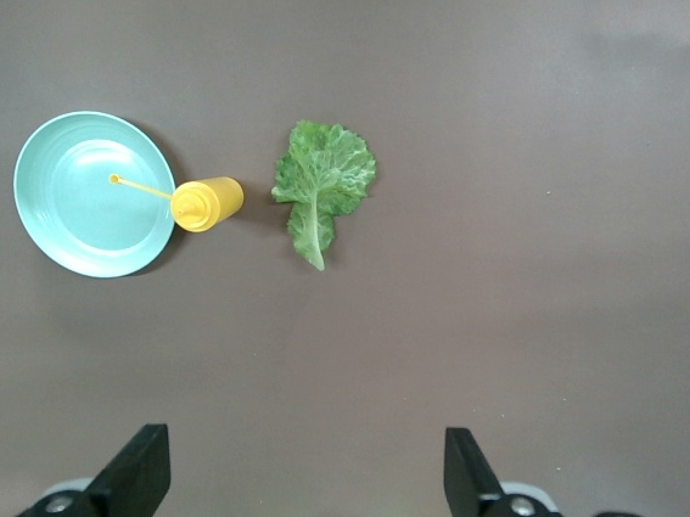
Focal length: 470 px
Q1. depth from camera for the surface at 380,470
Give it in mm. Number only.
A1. 663

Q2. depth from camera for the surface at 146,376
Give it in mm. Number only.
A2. 639

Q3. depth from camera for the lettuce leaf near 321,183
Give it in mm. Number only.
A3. 561

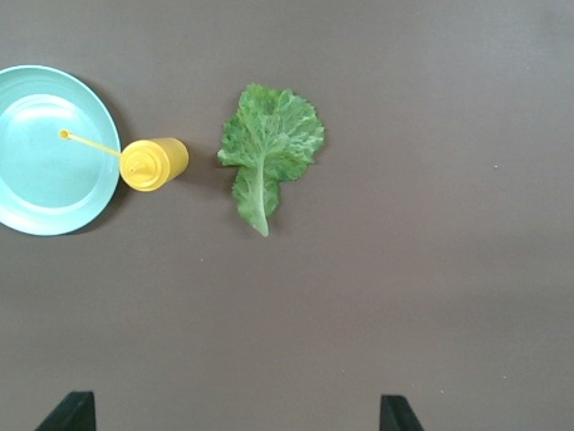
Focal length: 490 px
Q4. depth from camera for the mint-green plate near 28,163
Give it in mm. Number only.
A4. 588

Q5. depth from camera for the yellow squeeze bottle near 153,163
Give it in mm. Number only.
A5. 446

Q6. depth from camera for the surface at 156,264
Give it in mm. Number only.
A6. 618

